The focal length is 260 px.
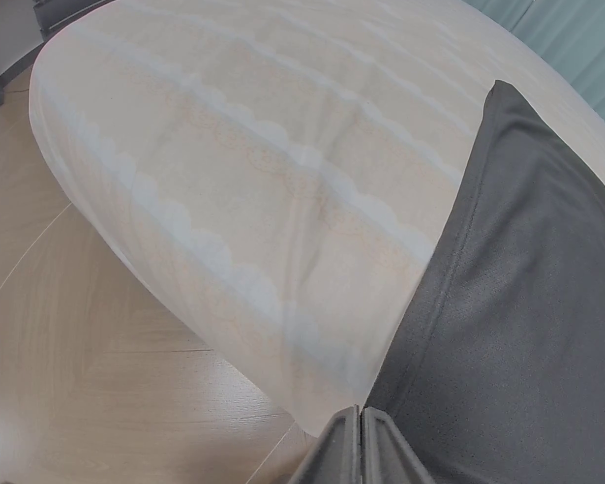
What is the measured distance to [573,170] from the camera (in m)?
0.215

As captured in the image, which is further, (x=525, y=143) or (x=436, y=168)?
(x=525, y=143)

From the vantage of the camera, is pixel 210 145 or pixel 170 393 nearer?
pixel 210 145

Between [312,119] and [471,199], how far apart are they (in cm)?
12.5

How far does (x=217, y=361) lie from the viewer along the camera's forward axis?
49.5 cm

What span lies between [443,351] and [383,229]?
2.92 inches

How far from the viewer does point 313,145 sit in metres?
0.161

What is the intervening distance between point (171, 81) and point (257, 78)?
66mm

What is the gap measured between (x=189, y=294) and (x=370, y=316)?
0.312ft

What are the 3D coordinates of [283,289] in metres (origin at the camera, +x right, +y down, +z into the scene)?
(-0.010, 0.022, 0.123)

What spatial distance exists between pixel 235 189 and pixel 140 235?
0.063 meters

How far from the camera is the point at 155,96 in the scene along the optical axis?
17.1 centimetres

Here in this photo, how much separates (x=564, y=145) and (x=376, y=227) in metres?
0.360

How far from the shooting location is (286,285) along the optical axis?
124 millimetres

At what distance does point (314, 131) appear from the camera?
16.7 centimetres

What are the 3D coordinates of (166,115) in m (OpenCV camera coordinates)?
(-0.094, -0.086, 0.163)

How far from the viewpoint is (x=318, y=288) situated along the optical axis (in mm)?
123

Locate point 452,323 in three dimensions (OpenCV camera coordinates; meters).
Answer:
(0.078, 0.042, 0.115)

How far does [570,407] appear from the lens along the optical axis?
3.78 inches

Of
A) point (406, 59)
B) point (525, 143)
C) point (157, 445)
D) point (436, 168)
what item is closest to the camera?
point (436, 168)

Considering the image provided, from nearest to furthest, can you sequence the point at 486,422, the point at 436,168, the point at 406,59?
the point at 486,422 < the point at 436,168 < the point at 406,59

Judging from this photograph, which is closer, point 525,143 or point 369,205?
point 369,205

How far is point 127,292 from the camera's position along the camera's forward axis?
0.534m
